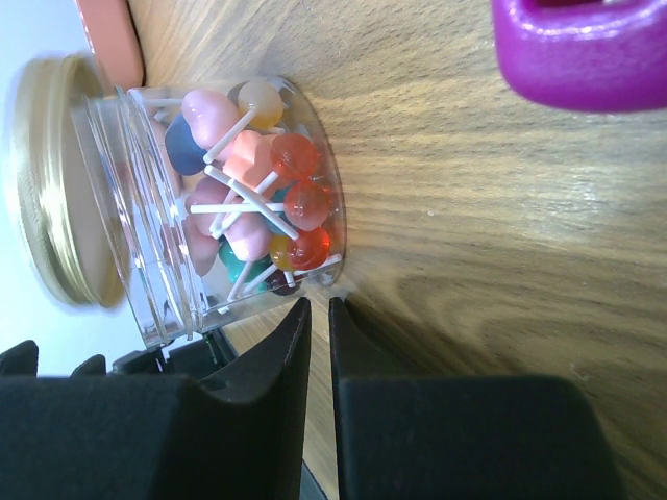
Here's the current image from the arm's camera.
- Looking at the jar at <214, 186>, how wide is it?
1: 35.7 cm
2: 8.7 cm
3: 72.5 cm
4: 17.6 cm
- 2
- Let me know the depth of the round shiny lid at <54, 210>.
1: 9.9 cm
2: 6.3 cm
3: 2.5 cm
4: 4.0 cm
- 1
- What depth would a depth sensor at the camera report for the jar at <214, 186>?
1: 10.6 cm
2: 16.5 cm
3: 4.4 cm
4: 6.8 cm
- 1
